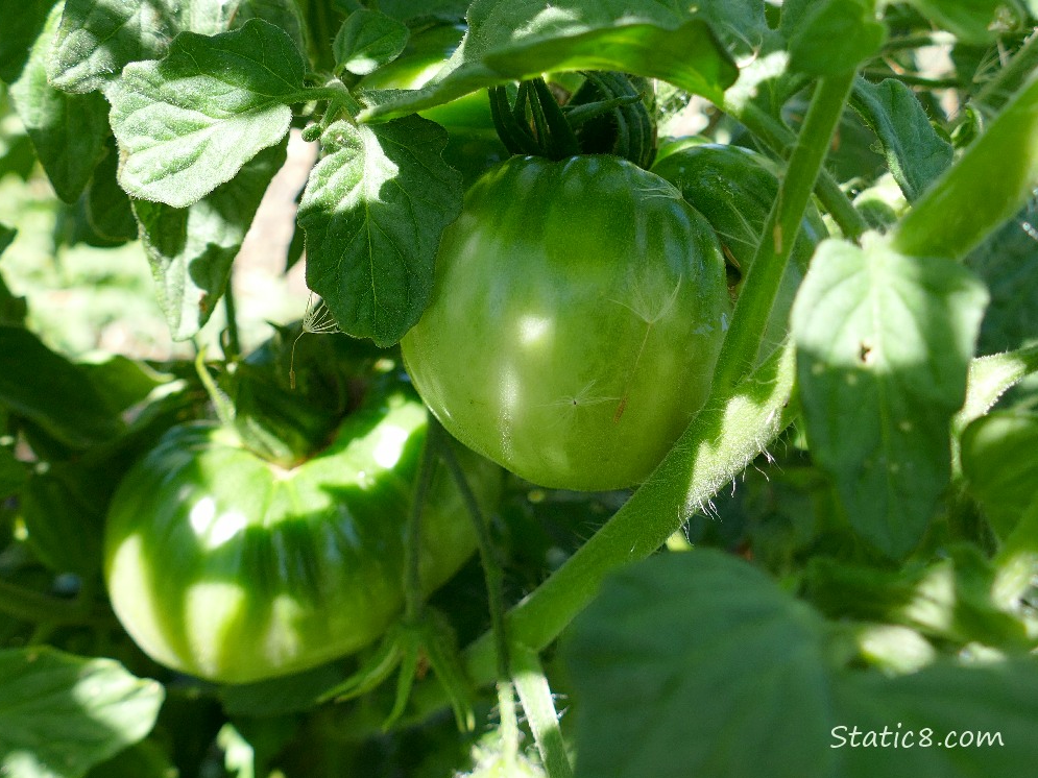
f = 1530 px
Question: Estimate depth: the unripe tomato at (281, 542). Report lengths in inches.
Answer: 12.2 inches

